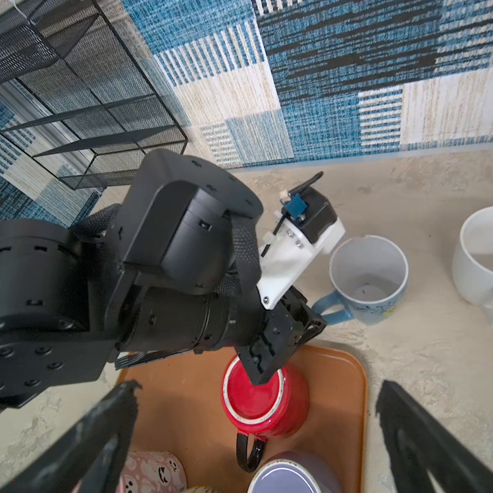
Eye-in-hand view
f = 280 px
- Which way is the orange tray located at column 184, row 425 from the hand, and how far along each of the hand's axes?
A. left by 10 centimeters, up by 30 centimeters, forward by 18 centimeters
B. left by 10 centimeters, down by 30 centimeters, forward by 18 centimeters
C. right by 10 centimeters, down by 30 centimeters, forward by 18 centimeters
D. right by 10 centimeters, up by 30 centimeters, forward by 18 centimeters
- B
- How far do the fingertips need to slide left or right to match up with the red mug? Measure in centimeters. A rough figure will do.
- right by 1 centimeter
- To get the red mug straight ahead of the gripper, up or down in its camera view?
A. up
B. down
- B
